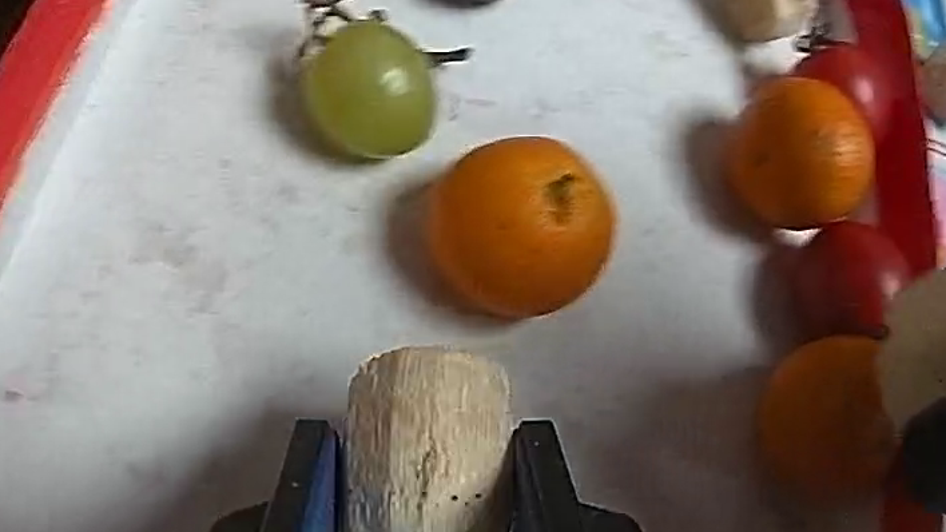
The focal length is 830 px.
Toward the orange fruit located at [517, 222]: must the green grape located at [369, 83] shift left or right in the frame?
right
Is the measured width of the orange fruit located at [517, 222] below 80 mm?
yes
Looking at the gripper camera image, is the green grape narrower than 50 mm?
yes
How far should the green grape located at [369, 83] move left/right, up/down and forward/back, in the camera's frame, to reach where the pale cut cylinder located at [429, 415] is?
right: 11 mm, then down: 52 mm, then back: 43 mm
